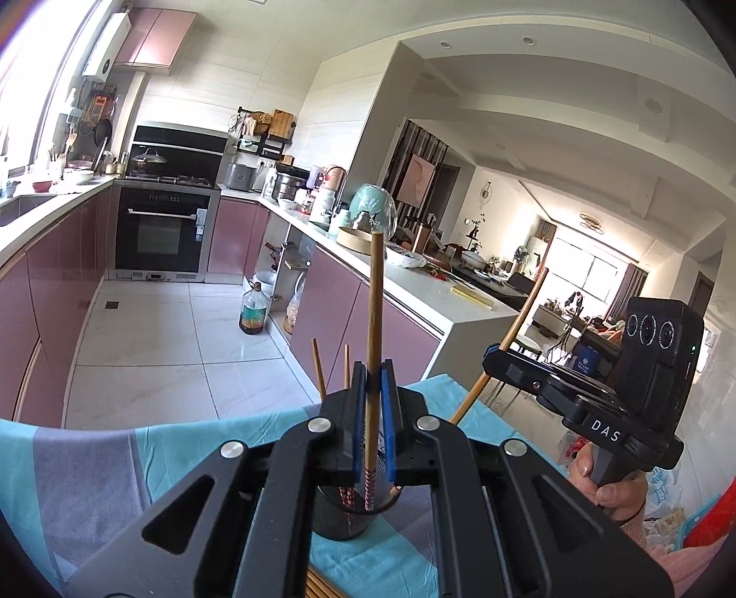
Less than 0.94 metres between the lens and the surface at (257, 307)? Answer yes or no.
=> No
Less than 1 metre between the lens and the surface at (288, 309)? Answer yes or no.
=> No
Less than 1.5 metres between the lens and the surface at (405, 224)? Answer yes or no.
=> No
Less than 0.8 metres between the lens and the surface at (148, 151)? Answer yes or no.
=> No
Less than 3.2 metres between the lens and the surface at (541, 194)? Answer yes or no.
=> No
Less than 3.8 metres between the lens and the surface at (296, 99)? Answer yes or no.
=> Yes
For the log: distance between the surface at (288, 309) and the surface at (257, 307) (meters)? Digits only.
=> 0.20
What's the range from the camera to the surface at (445, 429) (meters)? Digits only.
=> 0.07
